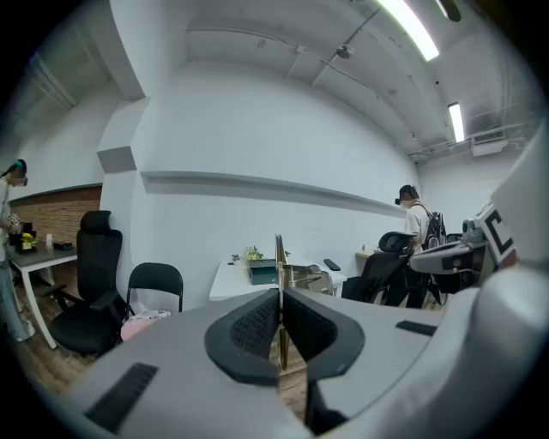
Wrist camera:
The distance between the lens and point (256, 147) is 41.4 in.
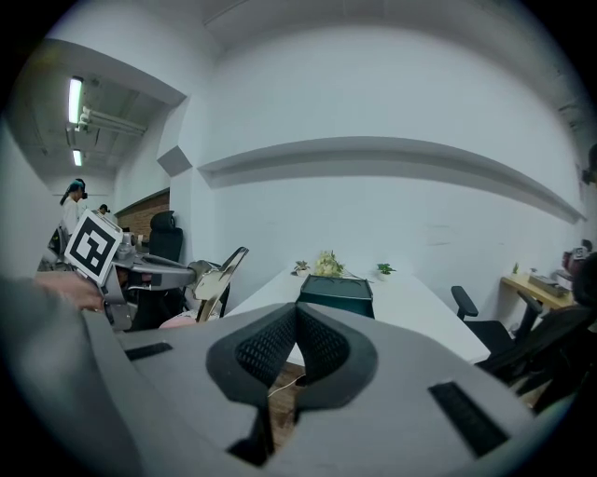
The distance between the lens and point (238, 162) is 35.2 in.
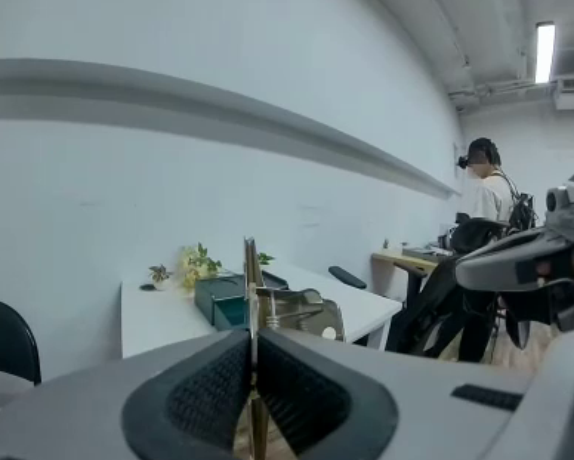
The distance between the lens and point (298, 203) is 47.7 in.
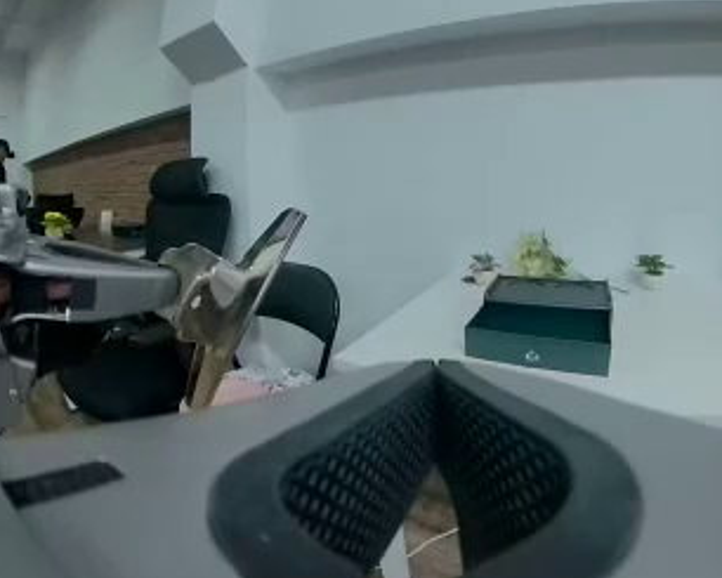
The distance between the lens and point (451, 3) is 28.4 in.
